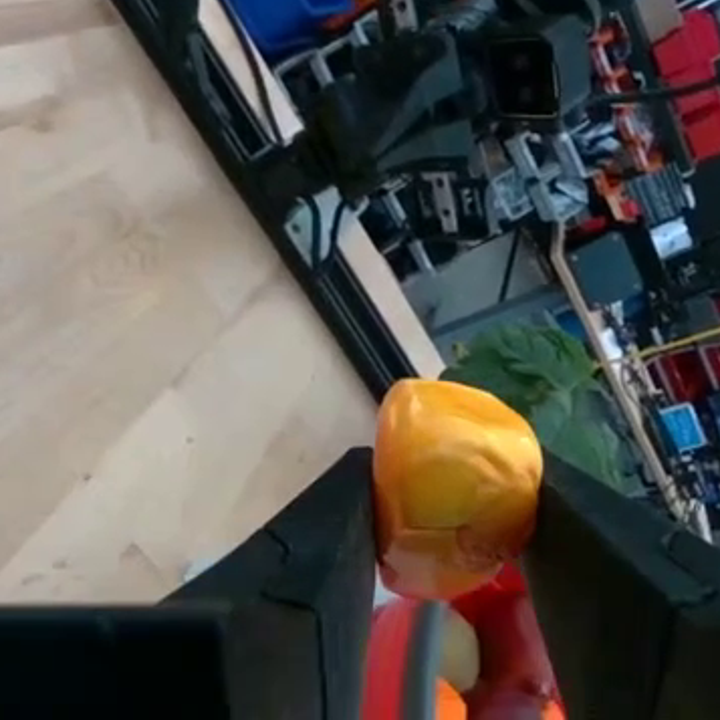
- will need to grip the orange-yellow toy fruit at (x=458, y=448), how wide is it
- 0.023 m.
